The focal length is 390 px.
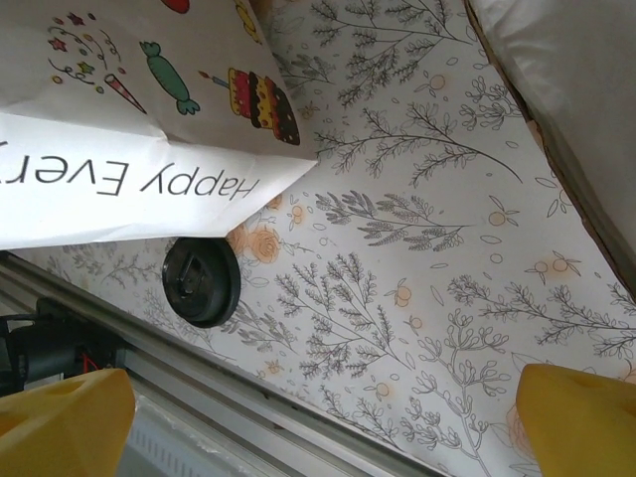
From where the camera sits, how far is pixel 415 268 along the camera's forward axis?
0.816ft

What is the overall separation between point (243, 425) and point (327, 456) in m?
0.086

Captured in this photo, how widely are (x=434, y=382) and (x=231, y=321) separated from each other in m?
0.180

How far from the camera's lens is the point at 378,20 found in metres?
0.254

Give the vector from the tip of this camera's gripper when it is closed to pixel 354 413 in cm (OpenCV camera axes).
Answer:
(2.3, 9.1, 18.6)

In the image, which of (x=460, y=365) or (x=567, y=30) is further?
(x=460, y=365)

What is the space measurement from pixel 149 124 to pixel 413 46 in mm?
169

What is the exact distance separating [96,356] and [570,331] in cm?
47.2

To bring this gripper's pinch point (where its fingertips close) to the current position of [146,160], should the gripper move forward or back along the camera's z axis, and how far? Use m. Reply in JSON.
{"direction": "forward", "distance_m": 0.077}

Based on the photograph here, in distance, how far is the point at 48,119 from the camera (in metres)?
0.132

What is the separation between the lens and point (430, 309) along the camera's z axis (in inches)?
9.64

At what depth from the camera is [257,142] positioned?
220mm

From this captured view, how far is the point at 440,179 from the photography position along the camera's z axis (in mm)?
237

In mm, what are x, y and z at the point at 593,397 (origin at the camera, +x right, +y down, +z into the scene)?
(51, 30, 72)

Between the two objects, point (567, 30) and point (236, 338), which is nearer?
point (567, 30)

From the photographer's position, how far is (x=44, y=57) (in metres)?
0.139

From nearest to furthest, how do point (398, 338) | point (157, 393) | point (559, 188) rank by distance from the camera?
point (559, 188)
point (398, 338)
point (157, 393)

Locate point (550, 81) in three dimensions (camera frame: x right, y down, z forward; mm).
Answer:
(101, -69, 169)

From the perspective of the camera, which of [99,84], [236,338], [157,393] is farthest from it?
[157,393]

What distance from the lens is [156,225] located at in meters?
0.215

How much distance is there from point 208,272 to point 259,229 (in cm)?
6.3

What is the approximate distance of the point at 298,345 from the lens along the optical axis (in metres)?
0.303

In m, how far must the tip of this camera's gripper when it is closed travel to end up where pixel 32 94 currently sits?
0.136

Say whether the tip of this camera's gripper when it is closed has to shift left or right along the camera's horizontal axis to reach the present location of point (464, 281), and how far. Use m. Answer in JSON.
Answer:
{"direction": "right", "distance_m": 0.085}

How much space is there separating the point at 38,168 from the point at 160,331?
29.9cm

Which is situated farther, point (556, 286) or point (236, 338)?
point (236, 338)

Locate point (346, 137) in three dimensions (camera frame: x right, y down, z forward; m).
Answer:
(0.018, -0.070, 0.271)
